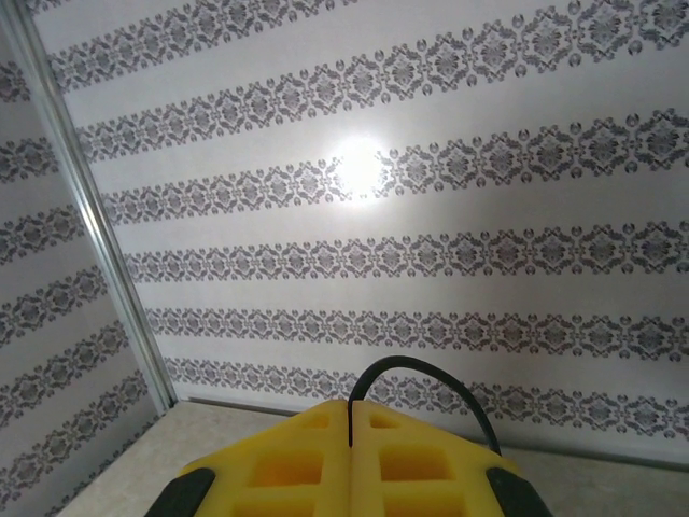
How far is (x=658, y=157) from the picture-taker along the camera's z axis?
49.9 cm

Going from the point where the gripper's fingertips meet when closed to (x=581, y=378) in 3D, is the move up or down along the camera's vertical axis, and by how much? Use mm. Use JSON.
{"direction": "down", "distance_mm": 140}

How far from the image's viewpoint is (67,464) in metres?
0.842

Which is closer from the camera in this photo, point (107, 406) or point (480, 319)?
point (480, 319)

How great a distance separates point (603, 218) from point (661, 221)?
2.50 inches

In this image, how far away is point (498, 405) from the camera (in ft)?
2.334

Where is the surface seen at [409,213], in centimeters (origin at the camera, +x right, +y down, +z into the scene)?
(9.9, -7.5, 64.9)

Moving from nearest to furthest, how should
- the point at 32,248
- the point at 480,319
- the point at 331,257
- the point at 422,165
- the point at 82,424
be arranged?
1. the point at 422,165
2. the point at 480,319
3. the point at 331,257
4. the point at 32,248
5. the point at 82,424

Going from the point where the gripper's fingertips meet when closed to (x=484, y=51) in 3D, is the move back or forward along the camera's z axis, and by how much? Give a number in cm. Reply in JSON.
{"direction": "forward", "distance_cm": 43.7}

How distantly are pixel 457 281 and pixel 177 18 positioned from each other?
60.9cm

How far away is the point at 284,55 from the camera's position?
0.629 metres

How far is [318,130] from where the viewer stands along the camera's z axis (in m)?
0.655

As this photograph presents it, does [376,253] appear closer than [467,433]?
Yes

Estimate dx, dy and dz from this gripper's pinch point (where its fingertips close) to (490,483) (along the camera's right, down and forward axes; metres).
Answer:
(0.020, -0.004, -0.033)

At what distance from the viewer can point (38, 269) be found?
801mm

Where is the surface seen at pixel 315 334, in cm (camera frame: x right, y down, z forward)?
(-5.5, 13.6, 81.1)

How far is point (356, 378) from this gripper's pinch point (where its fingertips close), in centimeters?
74.1

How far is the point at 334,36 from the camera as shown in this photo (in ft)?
1.944

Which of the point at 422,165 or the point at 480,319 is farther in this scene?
the point at 480,319

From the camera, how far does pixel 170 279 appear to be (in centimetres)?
90.7

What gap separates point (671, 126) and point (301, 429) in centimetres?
59.0

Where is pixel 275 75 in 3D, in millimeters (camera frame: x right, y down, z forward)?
(-107, -287, 646)

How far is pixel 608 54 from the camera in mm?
482

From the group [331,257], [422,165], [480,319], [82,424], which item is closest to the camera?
[422,165]

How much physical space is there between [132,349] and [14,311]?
27.0 centimetres

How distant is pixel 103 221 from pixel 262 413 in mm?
535

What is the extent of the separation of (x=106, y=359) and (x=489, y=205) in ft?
2.792
